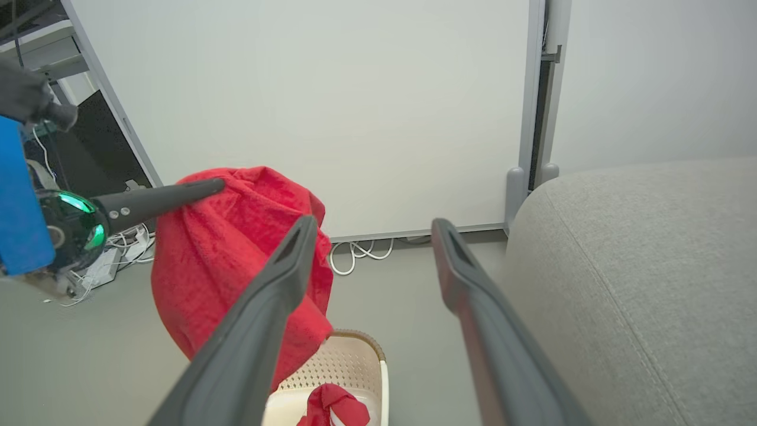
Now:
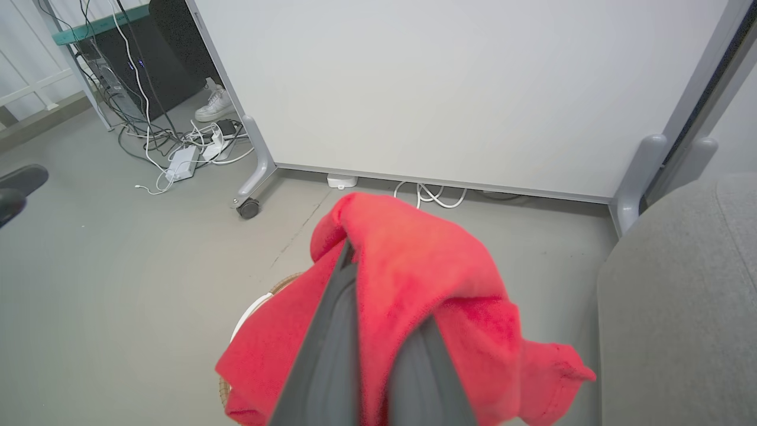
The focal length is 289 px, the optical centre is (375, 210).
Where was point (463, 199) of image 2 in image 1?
[392, 249]
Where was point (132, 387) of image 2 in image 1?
out of view
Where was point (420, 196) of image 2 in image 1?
[354, 254]
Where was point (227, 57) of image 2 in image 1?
[154, 155]
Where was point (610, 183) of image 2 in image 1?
[497, 210]
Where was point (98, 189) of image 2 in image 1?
out of view
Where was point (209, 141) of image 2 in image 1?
[132, 240]
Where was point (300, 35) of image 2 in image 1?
[225, 130]
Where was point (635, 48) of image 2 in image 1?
[479, 112]
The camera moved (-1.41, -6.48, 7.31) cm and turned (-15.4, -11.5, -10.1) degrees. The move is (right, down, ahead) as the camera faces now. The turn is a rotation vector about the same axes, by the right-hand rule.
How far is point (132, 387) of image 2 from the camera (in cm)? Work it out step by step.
In image 1: out of view, so can't triangulate
Depth by eye ≈ 55.8 cm
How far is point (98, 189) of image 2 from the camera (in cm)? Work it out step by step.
In image 1: out of view, so can't triangulate
Depth by eye ≈ 115.2 cm
